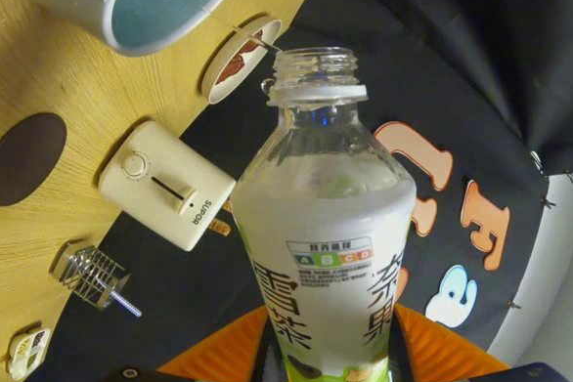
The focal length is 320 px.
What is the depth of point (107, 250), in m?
0.48
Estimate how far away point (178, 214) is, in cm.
32.6
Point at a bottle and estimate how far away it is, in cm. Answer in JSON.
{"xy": [325, 187], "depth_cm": 8.3}
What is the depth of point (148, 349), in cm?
46.9
